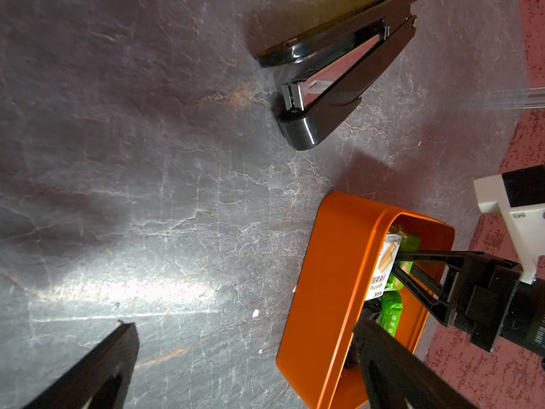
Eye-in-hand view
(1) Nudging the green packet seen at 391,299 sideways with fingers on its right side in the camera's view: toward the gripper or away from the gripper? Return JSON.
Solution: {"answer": "toward the gripper"}
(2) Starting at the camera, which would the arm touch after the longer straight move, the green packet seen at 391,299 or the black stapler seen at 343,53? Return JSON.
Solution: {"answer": "the green packet"}
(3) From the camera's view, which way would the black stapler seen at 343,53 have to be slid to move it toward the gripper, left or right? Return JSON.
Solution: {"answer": "left"}
